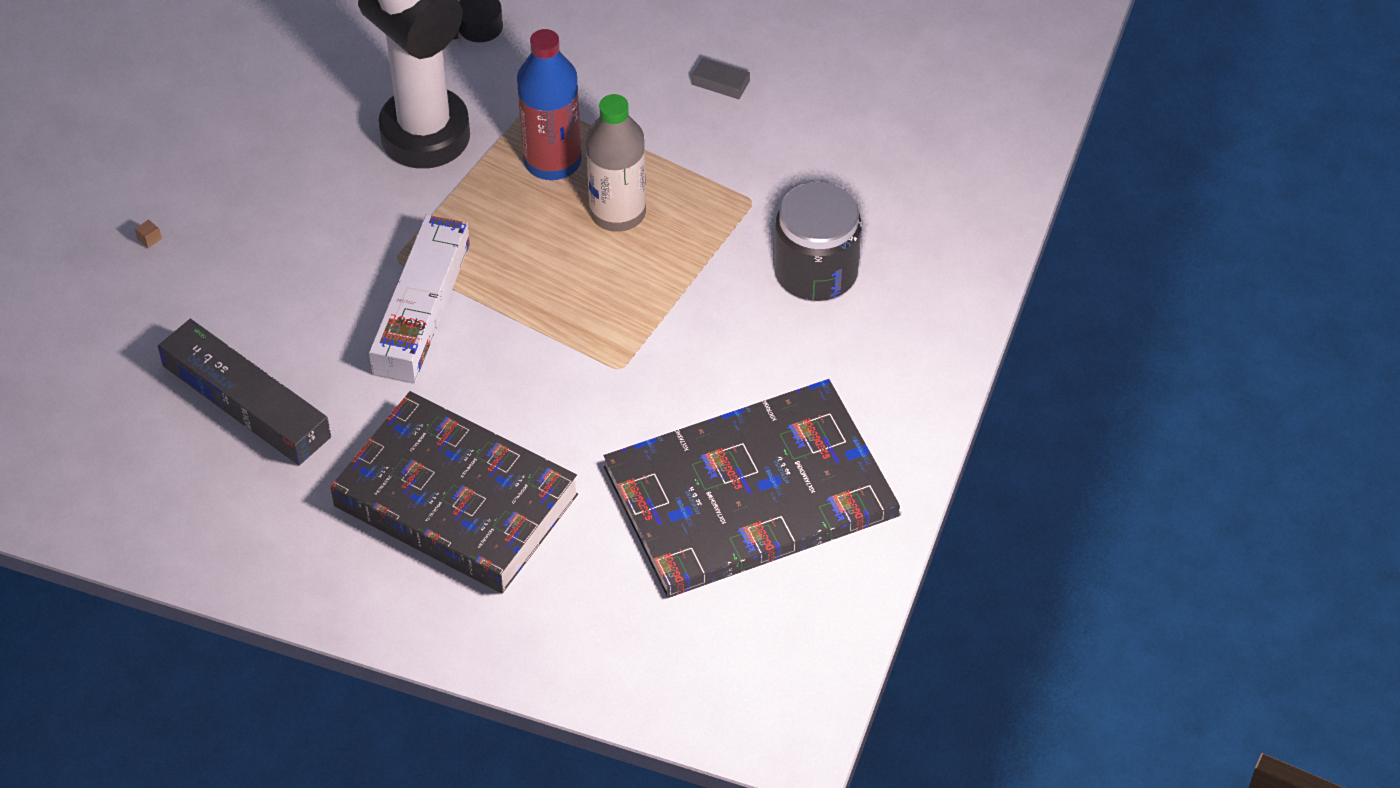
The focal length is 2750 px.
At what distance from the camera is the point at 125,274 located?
2882 mm

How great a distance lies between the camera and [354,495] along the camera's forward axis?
2.672 metres

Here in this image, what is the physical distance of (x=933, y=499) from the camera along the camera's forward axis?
8.889ft

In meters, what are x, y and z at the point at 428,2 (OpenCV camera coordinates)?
(-0.276, -0.398, 2.791)

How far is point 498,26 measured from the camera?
10.099ft

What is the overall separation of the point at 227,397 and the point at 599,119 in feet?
1.548

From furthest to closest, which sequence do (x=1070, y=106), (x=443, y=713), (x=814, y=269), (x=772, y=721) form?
(x=443, y=713) > (x=1070, y=106) > (x=814, y=269) > (x=772, y=721)

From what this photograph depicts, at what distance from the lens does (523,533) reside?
2645mm

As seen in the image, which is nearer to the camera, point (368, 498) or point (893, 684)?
point (368, 498)

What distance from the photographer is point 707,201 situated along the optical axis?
2.939 metres

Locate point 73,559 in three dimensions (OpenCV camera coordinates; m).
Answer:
(-0.609, 0.161, 2.668)

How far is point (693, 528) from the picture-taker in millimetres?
2664

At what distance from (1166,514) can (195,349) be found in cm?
131.9

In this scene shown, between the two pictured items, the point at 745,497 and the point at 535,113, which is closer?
the point at 745,497

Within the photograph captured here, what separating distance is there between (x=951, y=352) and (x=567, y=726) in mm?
581

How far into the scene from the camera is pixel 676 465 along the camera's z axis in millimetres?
2709

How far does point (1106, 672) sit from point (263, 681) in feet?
3.357
